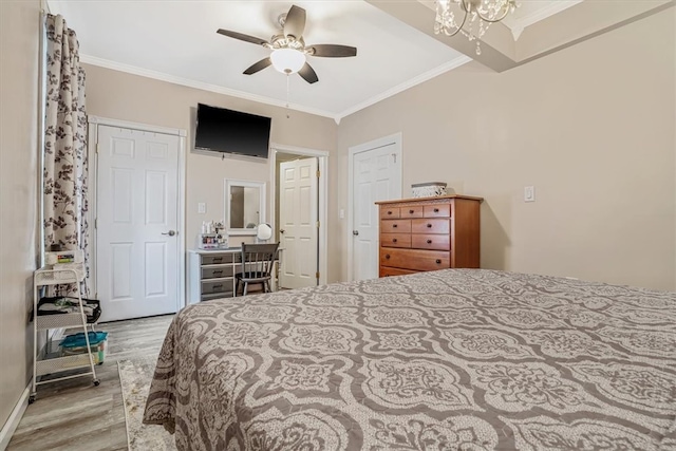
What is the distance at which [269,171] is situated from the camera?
434cm

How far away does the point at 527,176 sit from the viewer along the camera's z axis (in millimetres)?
2748

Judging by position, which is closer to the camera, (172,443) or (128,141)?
(172,443)

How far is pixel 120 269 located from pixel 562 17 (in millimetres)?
4497

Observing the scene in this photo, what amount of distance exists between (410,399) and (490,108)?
3101 mm

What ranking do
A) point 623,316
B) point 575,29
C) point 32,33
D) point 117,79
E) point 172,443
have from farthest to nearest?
point 117,79, point 575,29, point 32,33, point 172,443, point 623,316

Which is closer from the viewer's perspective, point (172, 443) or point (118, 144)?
point (172, 443)

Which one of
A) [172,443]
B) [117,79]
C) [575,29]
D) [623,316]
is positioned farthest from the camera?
[117,79]

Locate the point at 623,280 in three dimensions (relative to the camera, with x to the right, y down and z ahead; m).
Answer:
(1.93, 0.37, 2.23)

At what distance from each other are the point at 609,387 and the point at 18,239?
7.85 feet

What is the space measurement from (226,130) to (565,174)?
3.46 meters

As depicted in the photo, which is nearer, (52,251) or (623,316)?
(623,316)

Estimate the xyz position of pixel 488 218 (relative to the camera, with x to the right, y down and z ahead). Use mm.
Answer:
(1372, -67, 3016)

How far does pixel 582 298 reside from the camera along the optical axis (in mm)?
1159

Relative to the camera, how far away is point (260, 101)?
4.26 meters

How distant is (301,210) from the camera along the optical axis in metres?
5.08

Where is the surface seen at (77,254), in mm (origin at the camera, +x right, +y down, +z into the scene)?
(-1788, 196, 2271)

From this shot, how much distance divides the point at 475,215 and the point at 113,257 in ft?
11.8

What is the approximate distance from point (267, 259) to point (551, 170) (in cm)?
276

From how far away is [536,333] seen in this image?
81cm

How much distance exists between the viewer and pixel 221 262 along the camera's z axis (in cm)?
364

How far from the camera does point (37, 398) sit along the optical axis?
6.25 feet

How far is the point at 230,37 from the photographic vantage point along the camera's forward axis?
2723 millimetres
